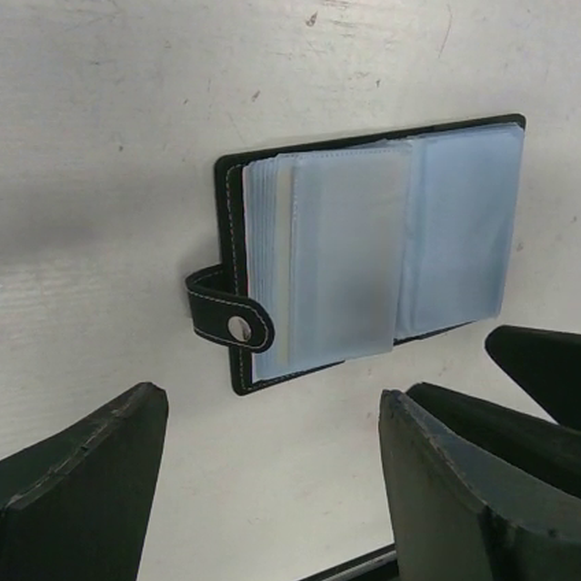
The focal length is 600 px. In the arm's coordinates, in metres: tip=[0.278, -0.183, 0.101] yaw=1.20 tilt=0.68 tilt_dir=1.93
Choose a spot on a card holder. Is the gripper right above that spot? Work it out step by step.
Card holder: at (367, 248)
Where the gripper would land: (149, 282)
Offset right in the image ≈ 0.092 m
Offset up in the image ≈ 0.001 m
Image right, in the arm's axes = (cos(yaw), sin(yaw)) = (cos(1.20), sin(1.20)) = (0.362, 0.932)
Image up, in the arm's axes = (-sin(yaw), cos(yaw)) = (-0.932, 0.362)
Move = offset right · image right + offset up · image up = 0.092 · (0.362, 0.932) + 0.001 · (-0.932, 0.362) = (0.032, 0.086) m
Goal = tip + move = (0.278, -0.183) + (0.032, 0.086) = (0.310, -0.097) m
Length of the move = √(0.032² + 0.086²) = 0.092 m
Lined up (within 0.02 m)? 0.092 ≥ 0.02, so no
